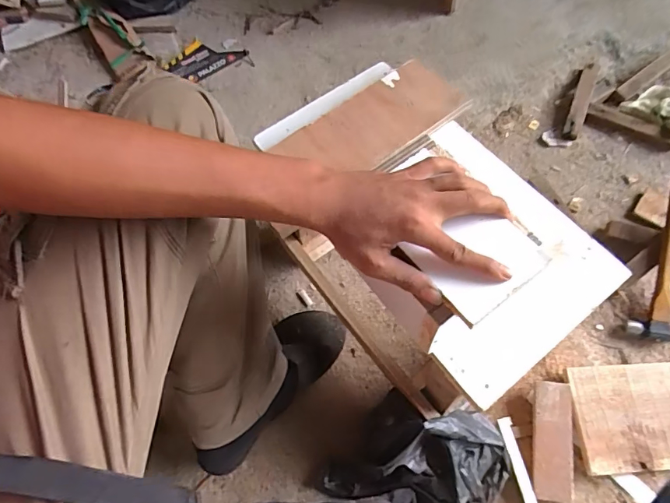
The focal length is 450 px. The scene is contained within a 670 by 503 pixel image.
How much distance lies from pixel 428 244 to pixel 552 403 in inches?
16.70

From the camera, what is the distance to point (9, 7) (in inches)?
43.08

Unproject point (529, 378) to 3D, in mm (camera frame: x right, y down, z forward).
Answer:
(302, 196, 677)

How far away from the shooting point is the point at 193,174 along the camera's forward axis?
1.069ft

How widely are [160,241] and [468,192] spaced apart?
25.3 cm

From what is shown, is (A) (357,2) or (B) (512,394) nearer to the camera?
(B) (512,394)

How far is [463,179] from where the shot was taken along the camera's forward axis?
37.0 cm

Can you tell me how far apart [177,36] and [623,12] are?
1023mm

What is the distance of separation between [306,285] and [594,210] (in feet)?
1.77

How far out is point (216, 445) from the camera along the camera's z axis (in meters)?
0.58

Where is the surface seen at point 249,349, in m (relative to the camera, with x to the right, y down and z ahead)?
(-0.102, 0.120, 0.564)

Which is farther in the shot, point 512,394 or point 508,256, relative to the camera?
point 512,394

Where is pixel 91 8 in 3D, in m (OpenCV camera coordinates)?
(-0.547, -0.552, 1.062)

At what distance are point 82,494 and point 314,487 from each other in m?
0.39

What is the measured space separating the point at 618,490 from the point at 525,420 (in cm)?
14.5

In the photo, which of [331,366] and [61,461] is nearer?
[61,461]

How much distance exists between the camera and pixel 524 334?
1.485ft

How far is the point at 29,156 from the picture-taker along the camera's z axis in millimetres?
286

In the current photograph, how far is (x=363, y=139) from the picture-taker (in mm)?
575

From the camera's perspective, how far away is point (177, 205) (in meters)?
0.34

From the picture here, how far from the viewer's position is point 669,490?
1.916ft

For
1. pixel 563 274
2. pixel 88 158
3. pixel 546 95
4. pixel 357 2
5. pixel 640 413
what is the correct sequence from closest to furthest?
pixel 88 158 < pixel 563 274 < pixel 640 413 < pixel 546 95 < pixel 357 2

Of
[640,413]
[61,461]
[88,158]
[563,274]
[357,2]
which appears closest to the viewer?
[88,158]
